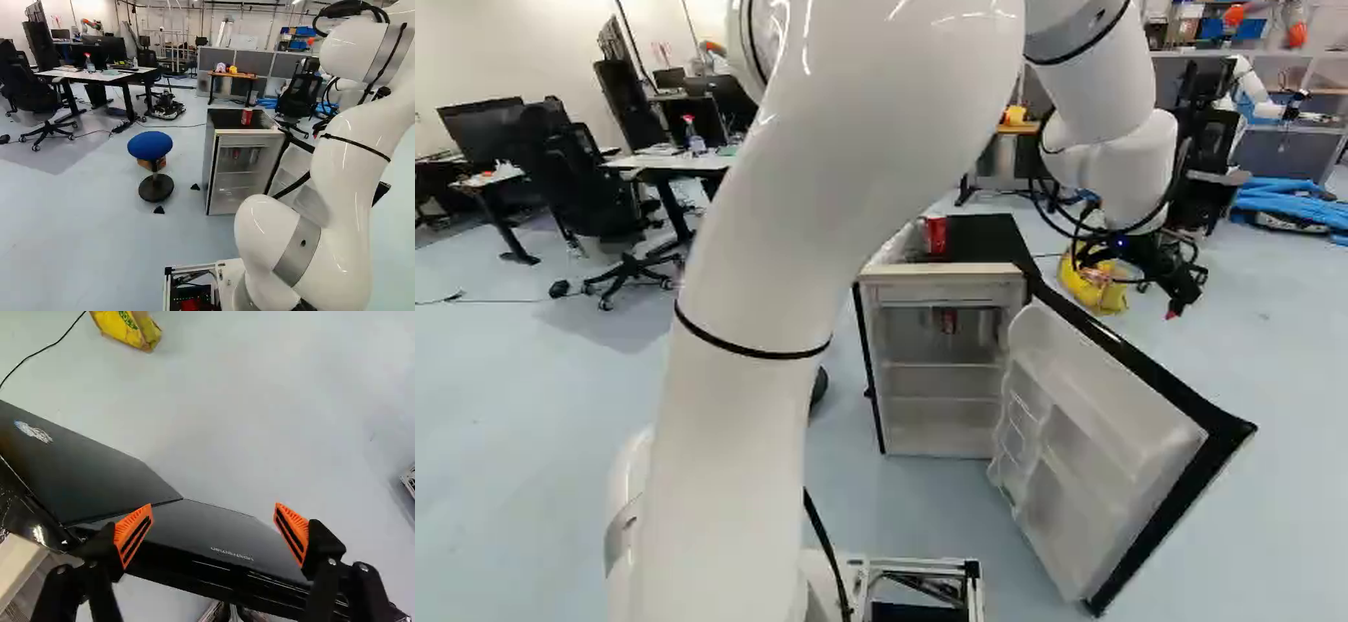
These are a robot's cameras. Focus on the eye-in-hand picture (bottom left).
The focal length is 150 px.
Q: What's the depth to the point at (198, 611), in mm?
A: 902 mm
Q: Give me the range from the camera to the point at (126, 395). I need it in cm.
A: 109.4 cm
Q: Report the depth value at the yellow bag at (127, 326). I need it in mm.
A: 986 mm
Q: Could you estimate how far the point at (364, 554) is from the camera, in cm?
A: 94.2 cm
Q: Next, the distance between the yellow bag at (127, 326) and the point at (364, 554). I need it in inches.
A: 82.9 in
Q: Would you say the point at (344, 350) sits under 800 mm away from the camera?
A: no
